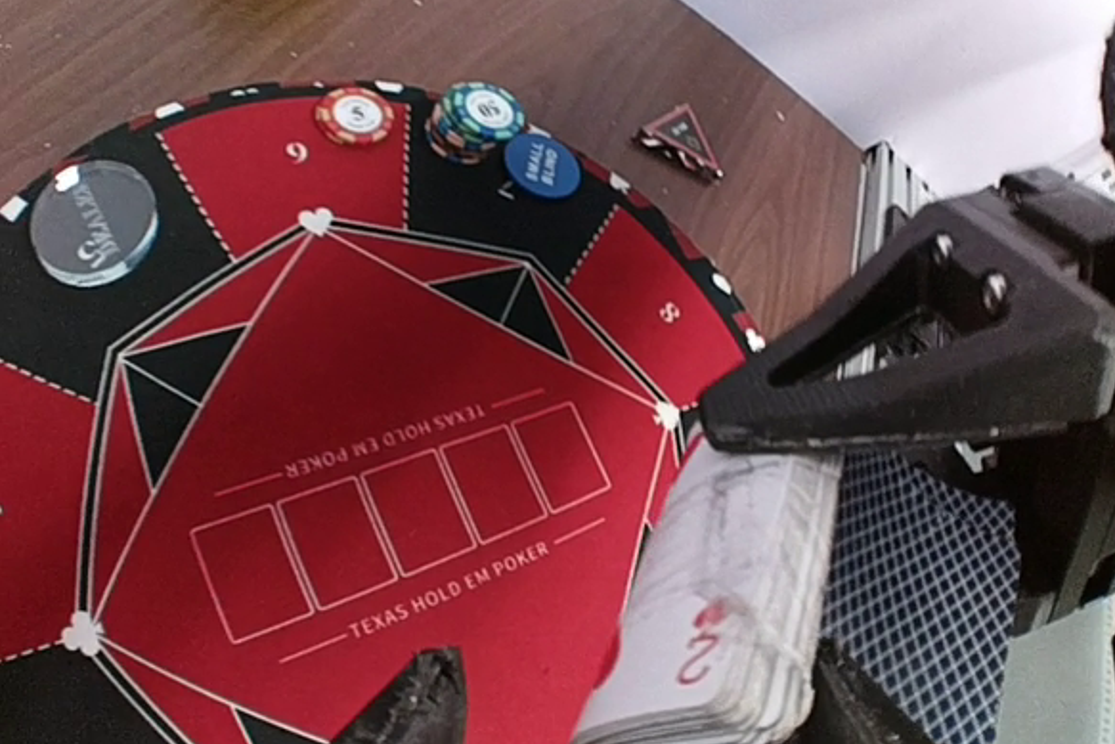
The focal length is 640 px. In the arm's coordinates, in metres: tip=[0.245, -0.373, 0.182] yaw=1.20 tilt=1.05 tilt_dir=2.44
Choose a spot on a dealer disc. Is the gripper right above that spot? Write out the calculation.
Dealer disc: at (96, 213)
Going straight down, the gripper lands at: (632, 681)
Error right in the image ≈ -0.184 m
Error up in the image ≈ 0.155 m
Image right, in the arm's axes = (cos(yaw), sin(yaw)) = (cos(1.20), sin(1.20)) = (0.362, 0.932)
Image up, in the arm's axes = (-sin(yaw), cos(yaw)) = (-0.932, 0.362)
Move = error right * image right + error up * image up = -0.184 * (0.362, 0.932) + 0.155 * (-0.932, 0.362) = (-0.211, -0.115) m
Goal = tip + move = (0.245, -0.373) + (-0.211, -0.115) = (0.034, -0.488) m
Length of the move = sqrt((-0.211)^2 + (-0.115)^2) = 0.240 m
Lined up (within 0.02 m)? 0.240 >= 0.02, so no
